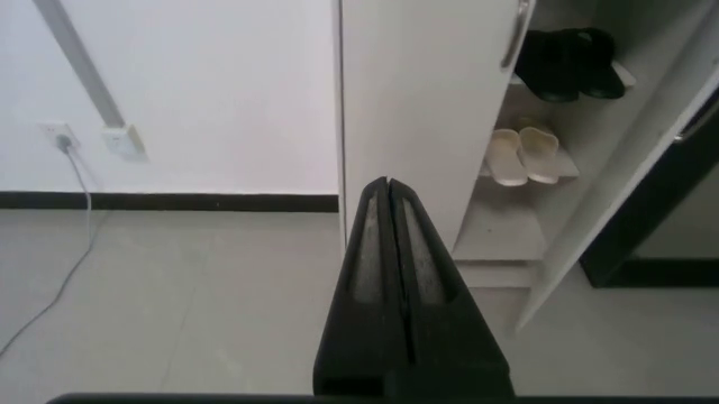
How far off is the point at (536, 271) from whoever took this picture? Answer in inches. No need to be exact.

About 37 inches

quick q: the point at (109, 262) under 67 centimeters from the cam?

No

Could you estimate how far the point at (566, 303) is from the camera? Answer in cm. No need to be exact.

About 96 centimeters

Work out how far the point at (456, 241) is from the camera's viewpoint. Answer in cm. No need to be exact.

About 91 centimeters

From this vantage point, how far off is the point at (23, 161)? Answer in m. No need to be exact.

About 1.02 meters

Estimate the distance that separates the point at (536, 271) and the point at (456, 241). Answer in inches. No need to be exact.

About 9 inches

